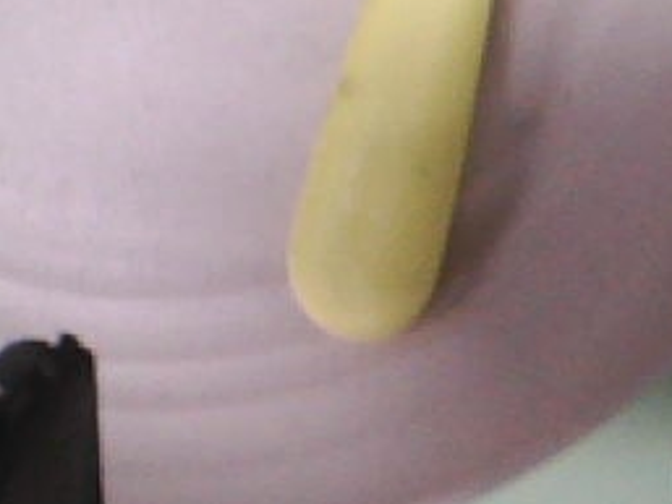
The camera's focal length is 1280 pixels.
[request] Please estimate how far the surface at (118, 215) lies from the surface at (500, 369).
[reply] 6.6 cm
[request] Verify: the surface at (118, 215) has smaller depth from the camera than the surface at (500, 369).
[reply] no
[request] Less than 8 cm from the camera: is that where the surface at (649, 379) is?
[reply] no
